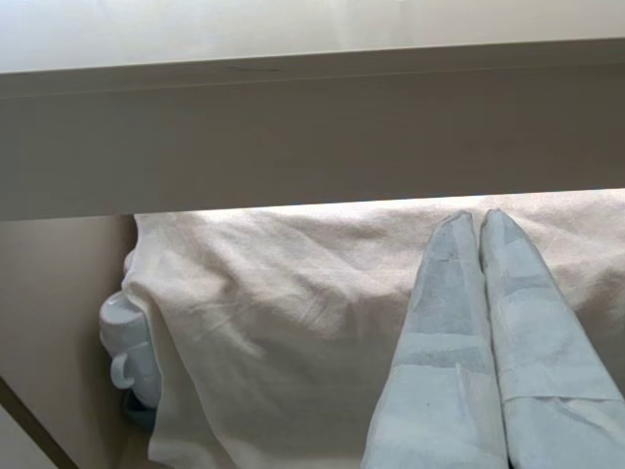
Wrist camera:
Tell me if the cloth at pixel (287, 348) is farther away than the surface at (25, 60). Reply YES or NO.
YES

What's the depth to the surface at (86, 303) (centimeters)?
Approximately 70.7 cm

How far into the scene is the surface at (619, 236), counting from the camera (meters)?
Approximately 0.598 m

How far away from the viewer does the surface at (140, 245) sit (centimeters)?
Approximately 75.0 cm

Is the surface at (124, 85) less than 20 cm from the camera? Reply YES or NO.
NO

